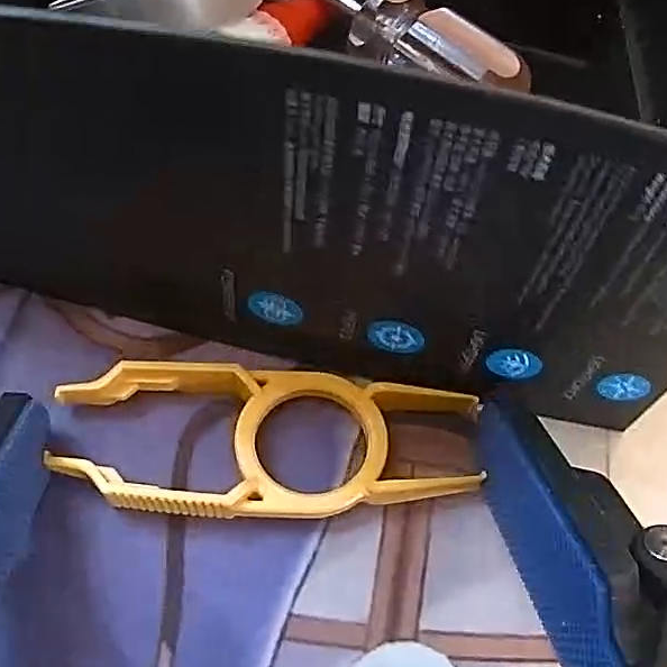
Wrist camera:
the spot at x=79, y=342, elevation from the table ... 0.00 m.
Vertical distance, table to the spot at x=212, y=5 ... 0.03 m.
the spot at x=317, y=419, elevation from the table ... 0.00 m.
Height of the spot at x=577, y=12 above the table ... 0.02 m.
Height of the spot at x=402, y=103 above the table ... 0.07 m.
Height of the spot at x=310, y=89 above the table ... 0.07 m.
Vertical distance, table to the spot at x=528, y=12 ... 0.02 m.
